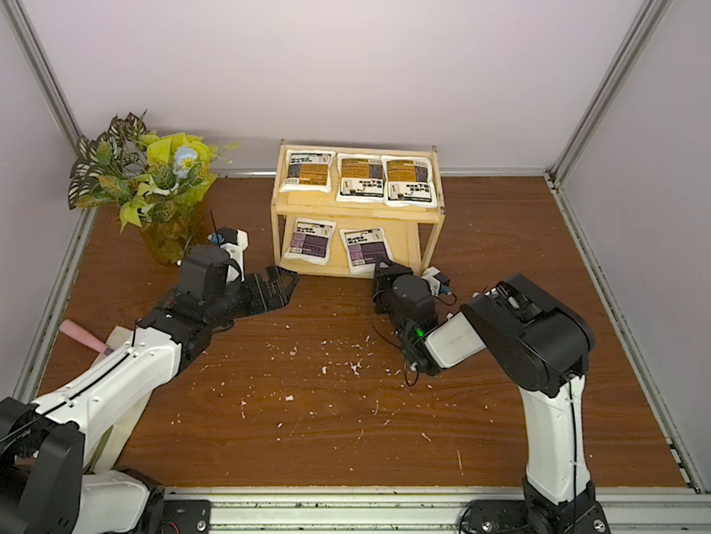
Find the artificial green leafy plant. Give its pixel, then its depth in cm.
(137, 171), 100.7 cm
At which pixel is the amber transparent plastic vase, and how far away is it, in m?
(171, 231), 1.079 m
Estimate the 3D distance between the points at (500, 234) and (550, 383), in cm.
62.4
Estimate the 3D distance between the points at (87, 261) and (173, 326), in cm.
56.7
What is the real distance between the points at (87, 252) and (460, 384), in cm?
85.2
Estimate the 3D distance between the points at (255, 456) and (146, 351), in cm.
36.5
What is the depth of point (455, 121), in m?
1.131
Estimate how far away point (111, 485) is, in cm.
58.7
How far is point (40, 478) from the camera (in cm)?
42.1
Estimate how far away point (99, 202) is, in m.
0.930
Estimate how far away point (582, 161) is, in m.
1.198
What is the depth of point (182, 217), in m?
1.048
